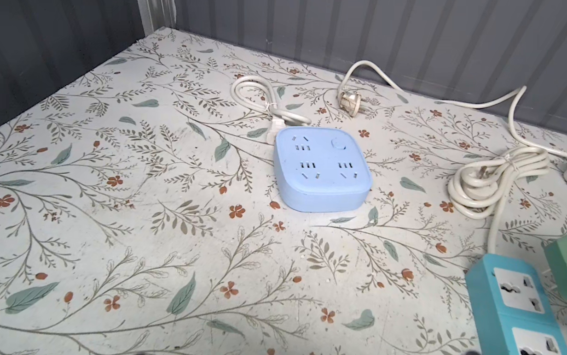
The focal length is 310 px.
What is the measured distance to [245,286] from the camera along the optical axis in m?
0.260

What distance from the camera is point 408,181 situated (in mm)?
367

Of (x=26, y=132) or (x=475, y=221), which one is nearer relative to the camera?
(x=475, y=221)

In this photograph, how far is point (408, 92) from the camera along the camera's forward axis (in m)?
0.558

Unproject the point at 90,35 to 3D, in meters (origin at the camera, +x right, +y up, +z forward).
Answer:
(-0.293, 0.200, 0.507)

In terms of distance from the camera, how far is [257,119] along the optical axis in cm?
42.6

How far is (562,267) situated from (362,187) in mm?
166

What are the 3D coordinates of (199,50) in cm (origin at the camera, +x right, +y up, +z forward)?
(-13.9, 19.9, 54.6)

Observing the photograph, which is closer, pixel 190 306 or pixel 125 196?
pixel 190 306

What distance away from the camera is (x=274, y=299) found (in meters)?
0.254

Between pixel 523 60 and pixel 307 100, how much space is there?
35.2 centimetres

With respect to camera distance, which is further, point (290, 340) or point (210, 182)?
point (210, 182)

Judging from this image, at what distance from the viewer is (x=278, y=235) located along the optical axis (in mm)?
298

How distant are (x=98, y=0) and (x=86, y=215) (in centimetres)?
36.5

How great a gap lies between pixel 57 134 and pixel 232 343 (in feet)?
0.996

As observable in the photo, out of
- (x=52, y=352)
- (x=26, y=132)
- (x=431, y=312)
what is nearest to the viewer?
(x=52, y=352)

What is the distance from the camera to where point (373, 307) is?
25.4 centimetres

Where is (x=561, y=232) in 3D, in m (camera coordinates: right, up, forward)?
(0.319, -0.059, 0.331)

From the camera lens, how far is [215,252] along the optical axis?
281 millimetres

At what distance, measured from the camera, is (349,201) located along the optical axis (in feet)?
1.023

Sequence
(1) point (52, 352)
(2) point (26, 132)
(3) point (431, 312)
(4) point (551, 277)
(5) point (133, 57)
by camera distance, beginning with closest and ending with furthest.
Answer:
(1) point (52, 352) → (3) point (431, 312) → (4) point (551, 277) → (2) point (26, 132) → (5) point (133, 57)

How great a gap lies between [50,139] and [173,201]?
166mm

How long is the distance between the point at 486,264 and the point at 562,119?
42.8 cm
